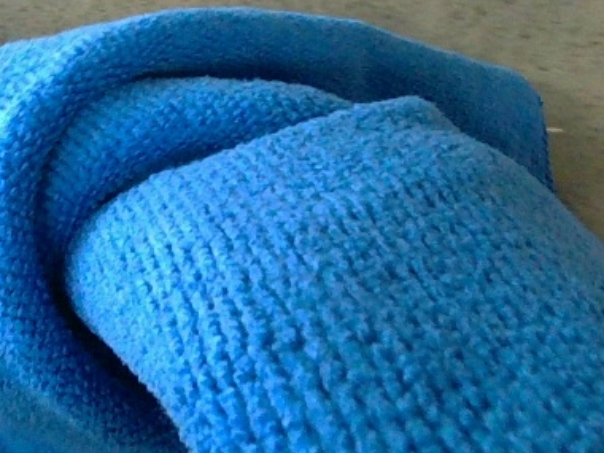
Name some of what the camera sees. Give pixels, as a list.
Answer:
- towel (360, 318)

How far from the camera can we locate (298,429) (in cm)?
5.9

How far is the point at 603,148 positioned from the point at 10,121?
0.821ft

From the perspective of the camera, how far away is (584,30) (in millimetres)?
280

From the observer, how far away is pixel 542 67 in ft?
0.911

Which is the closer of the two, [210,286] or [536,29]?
[210,286]

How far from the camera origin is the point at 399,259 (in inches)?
2.37

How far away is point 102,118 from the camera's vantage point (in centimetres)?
7.2

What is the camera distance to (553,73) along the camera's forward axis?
27.6cm

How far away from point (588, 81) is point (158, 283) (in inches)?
10.25

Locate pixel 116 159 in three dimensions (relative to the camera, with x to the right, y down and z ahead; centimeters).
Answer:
(-2.1, -0.8, 7.0)

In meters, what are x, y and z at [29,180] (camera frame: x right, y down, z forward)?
(-0.030, -0.005, 0.069)

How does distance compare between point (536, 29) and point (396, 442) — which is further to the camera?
point (536, 29)

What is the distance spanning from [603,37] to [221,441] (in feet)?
0.912

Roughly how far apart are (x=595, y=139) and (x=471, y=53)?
0.208 ft

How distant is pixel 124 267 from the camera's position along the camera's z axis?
0.064m

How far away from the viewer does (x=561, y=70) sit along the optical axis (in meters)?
0.276
